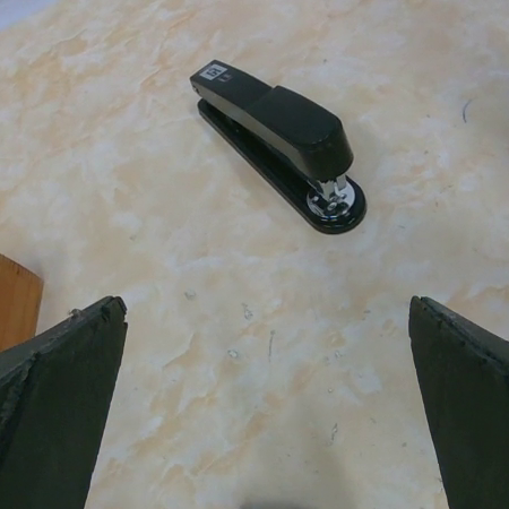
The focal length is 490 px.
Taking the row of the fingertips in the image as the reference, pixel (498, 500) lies below it.
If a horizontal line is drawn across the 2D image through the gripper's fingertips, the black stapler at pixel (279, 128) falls above it.
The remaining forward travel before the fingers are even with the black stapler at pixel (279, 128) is 0.13 meters.
